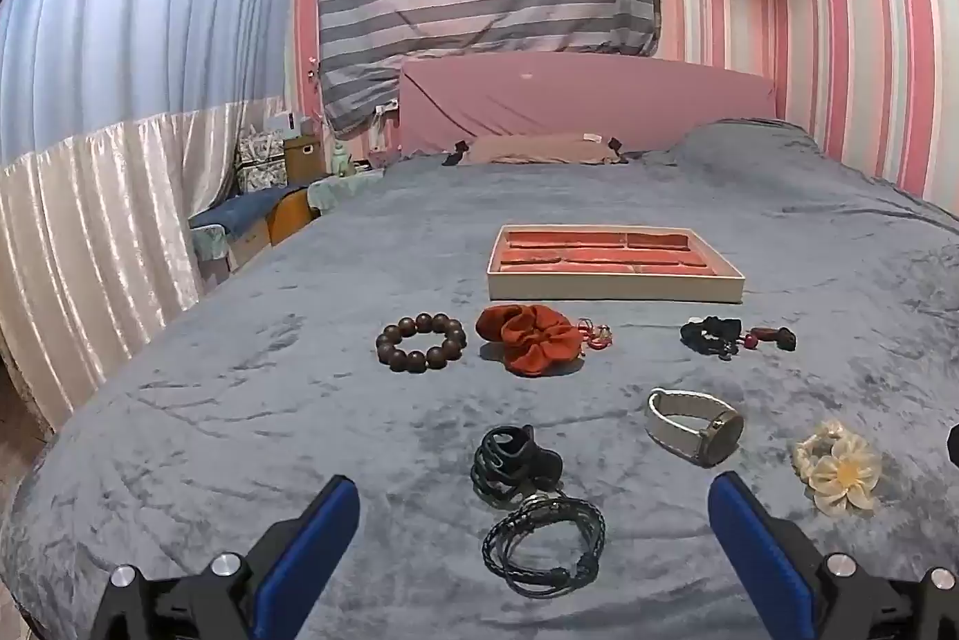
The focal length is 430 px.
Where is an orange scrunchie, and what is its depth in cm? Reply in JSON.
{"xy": [539, 337], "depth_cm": 38.9}
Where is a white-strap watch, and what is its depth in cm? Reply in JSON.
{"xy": [708, 447], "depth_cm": 27.7}
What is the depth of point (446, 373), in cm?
39.0
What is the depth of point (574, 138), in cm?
185.7
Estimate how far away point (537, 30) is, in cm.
170.2
